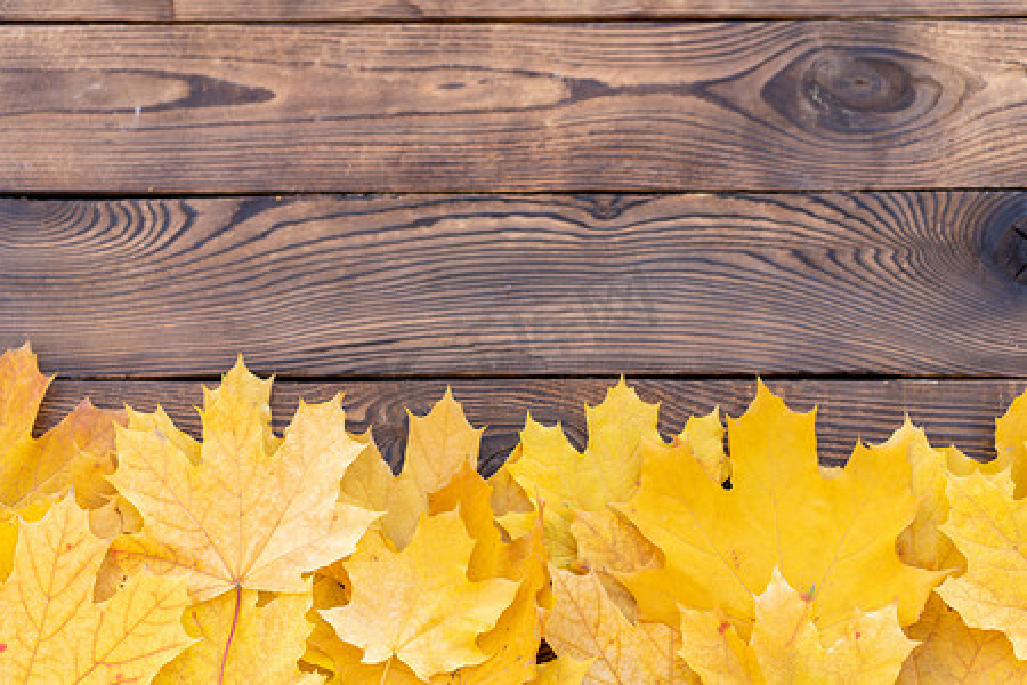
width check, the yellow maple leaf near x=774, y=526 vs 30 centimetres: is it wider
No.
